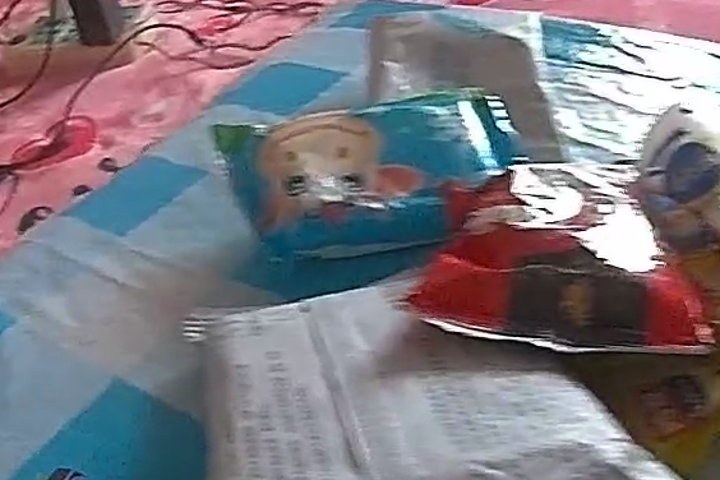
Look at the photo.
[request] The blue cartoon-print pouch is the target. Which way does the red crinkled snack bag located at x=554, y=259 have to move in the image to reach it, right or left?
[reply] left
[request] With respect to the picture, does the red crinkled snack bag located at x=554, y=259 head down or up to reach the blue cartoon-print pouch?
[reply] up
